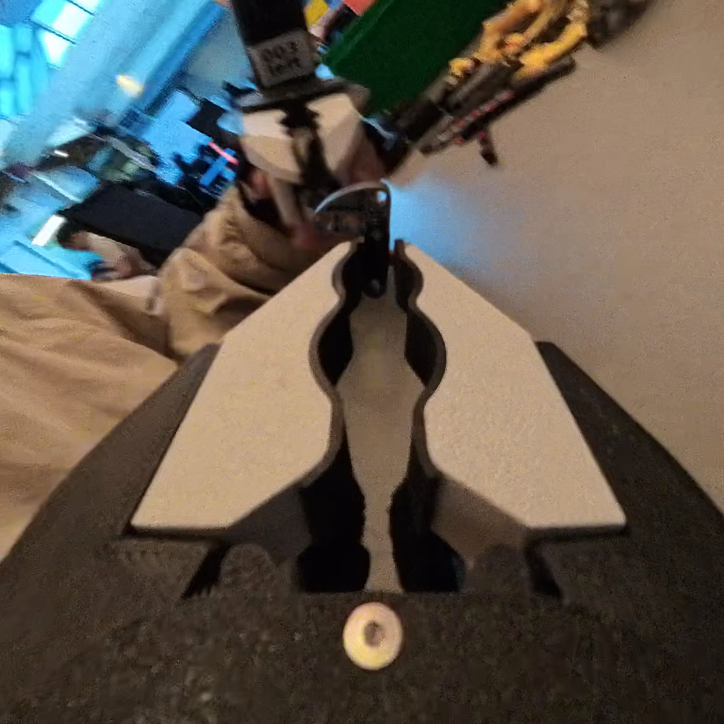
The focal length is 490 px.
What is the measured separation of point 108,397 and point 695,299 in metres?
0.401

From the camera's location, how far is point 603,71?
0.290 meters

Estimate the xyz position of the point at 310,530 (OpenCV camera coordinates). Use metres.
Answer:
(-0.007, 0.024, 0.077)

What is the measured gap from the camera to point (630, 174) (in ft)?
0.737

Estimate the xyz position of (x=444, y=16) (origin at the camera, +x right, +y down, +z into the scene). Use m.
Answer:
(0.097, -0.402, 0.511)

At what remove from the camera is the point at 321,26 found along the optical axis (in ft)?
8.922

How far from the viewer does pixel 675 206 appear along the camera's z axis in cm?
19.5

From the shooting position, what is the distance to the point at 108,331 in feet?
1.514

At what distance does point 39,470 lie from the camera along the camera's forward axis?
0.347m

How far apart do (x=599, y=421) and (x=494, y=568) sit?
32 millimetres

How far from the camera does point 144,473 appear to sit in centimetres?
7.5

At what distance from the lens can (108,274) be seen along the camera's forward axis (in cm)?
301.3

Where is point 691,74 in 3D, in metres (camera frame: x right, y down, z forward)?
(0.172, -0.150, 0.228)

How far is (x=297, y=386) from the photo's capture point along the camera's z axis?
0.285 feet
